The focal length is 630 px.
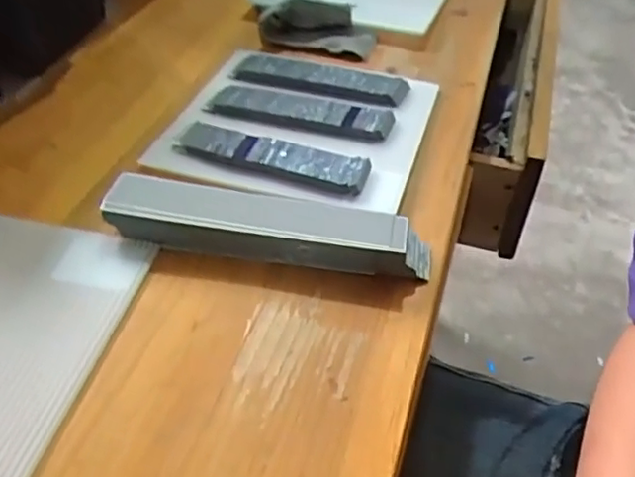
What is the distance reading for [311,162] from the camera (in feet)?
1.24

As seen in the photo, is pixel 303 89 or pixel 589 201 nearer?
pixel 303 89

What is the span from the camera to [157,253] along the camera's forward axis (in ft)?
1.07

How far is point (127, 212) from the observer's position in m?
0.32

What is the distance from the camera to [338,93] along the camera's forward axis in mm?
439

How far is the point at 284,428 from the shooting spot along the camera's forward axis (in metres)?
0.26

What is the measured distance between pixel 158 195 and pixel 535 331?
113.9cm

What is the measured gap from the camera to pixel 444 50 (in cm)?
49.8

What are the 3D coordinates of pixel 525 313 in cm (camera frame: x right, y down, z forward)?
(44.3, 15.9, 134.2)

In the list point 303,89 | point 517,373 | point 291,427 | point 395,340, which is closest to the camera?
point 291,427

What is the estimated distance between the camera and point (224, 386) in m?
0.27

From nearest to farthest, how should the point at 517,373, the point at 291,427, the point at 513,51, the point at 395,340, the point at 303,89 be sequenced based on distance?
the point at 291,427 < the point at 395,340 < the point at 303,89 < the point at 513,51 < the point at 517,373

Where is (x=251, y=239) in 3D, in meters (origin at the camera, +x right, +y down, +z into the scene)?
(-0.033, 0.001, 0.320)

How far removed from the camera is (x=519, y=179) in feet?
1.76

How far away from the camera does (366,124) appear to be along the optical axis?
409 mm

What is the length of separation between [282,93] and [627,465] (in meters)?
0.30

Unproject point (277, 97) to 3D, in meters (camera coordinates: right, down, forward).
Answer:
(-0.027, -0.095, 0.426)

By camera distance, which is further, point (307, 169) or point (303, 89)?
point (303, 89)

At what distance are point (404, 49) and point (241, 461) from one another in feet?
1.20

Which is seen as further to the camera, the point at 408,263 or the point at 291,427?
the point at 408,263

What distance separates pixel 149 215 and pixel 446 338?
1.03 metres

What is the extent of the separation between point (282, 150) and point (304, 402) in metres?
0.17

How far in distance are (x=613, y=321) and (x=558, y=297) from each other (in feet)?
0.39
